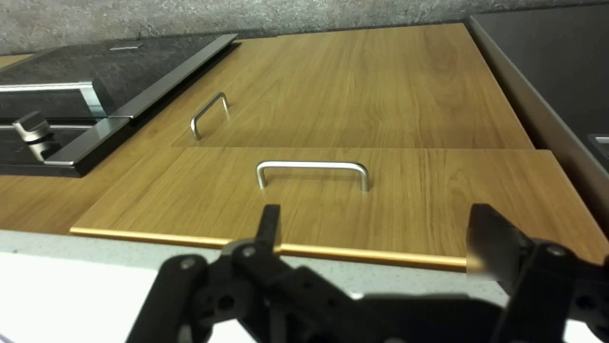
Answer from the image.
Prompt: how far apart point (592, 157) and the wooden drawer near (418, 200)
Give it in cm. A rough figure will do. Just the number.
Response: 16

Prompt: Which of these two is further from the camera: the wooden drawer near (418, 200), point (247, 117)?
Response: point (247, 117)

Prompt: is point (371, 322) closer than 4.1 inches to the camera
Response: Yes.

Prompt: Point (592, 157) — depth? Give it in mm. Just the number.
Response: 294

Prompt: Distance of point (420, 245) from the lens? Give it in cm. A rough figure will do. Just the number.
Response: 24

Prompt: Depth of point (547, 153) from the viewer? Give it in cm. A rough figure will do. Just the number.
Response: 31

